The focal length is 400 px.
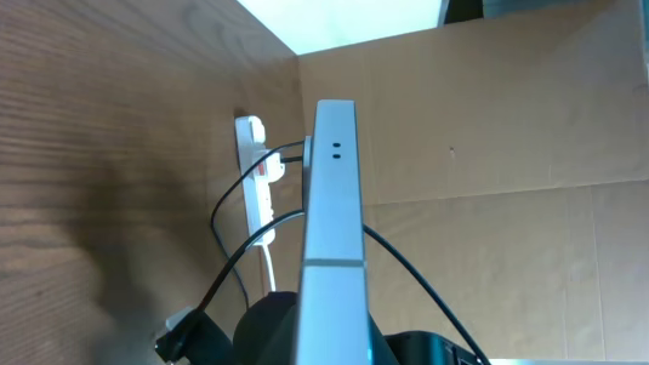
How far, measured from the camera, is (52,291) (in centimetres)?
28.2

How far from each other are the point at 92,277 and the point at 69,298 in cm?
2.6

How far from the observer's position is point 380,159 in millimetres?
998

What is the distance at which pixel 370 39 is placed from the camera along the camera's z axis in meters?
0.983

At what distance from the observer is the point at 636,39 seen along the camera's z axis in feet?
2.731

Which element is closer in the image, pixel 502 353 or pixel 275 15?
pixel 275 15

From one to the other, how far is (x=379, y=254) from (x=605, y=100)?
616mm

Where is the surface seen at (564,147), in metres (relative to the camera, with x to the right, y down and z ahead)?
(0.539, -0.078, 0.881)

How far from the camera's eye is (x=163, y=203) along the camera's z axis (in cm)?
42.2

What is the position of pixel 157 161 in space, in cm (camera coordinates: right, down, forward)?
(-17.7, -2.2, 41.8)

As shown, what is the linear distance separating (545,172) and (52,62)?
93.0 centimetres

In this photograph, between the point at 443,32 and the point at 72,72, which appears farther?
the point at 443,32

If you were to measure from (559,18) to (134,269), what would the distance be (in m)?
0.965

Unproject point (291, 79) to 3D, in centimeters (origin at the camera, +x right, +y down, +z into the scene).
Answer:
(-8.0, -25.2, 97.1)

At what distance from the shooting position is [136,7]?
0.411m

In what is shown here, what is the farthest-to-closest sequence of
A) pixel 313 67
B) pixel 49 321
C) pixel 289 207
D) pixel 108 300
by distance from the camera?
1. pixel 313 67
2. pixel 289 207
3. pixel 108 300
4. pixel 49 321

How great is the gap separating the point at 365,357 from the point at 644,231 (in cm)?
105.2

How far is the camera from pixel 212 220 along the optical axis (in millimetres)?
518

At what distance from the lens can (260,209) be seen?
0.628 metres

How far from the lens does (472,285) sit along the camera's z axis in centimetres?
95.5

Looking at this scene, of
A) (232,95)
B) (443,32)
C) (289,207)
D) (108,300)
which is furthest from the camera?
(443,32)

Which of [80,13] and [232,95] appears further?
[232,95]

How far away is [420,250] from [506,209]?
225 millimetres
